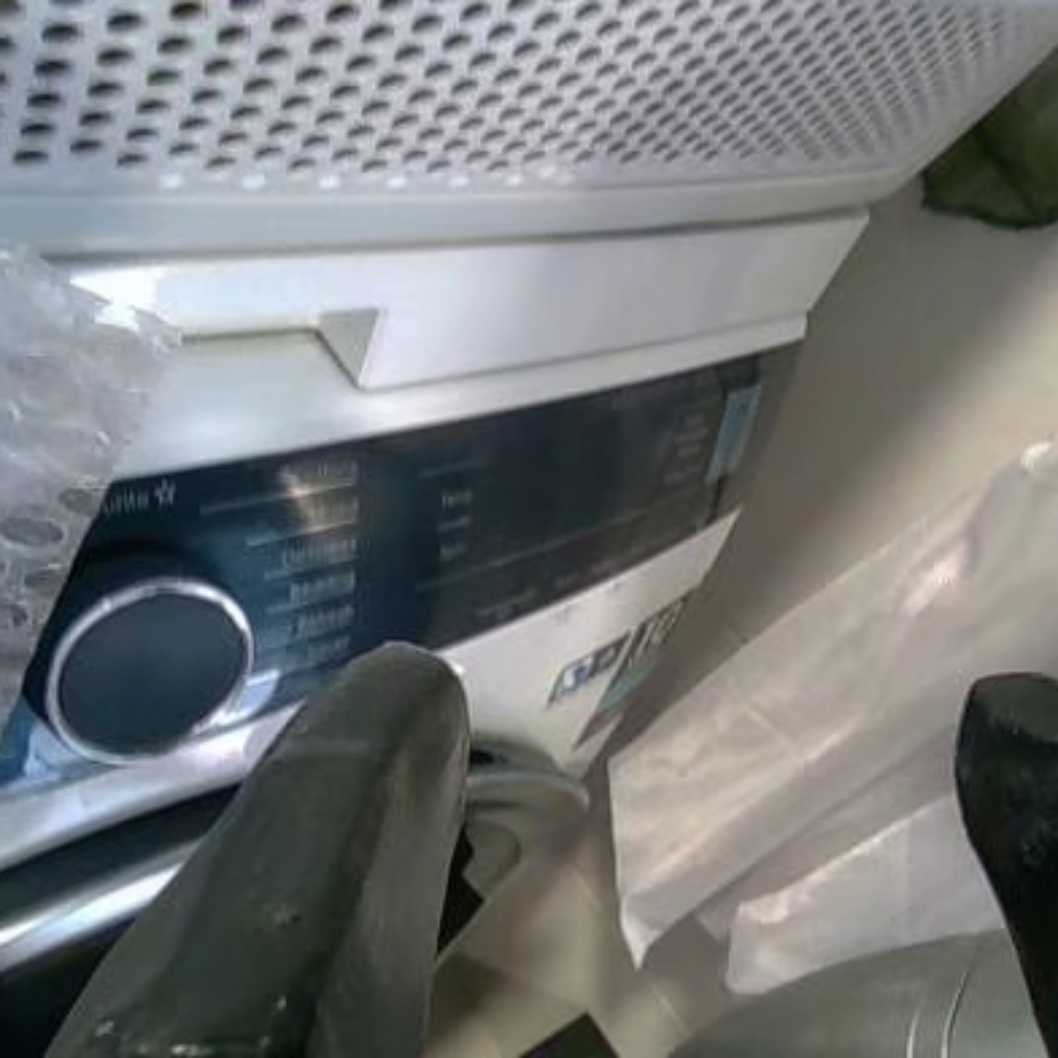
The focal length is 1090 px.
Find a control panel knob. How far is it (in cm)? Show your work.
Location: (141, 659)
Edge pixels: (101, 759), (182, 571)
Apparent size = √((182 - 101)² + (759 - 571)²) = 205 px
True size ≈ 4.9 cm
Depth = focal length · true size / apparent size = 1090 · 4.9 / 205 = 26.1 cm
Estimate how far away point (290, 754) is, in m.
0.077
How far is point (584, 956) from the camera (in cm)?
86.1
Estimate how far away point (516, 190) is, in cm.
24.1
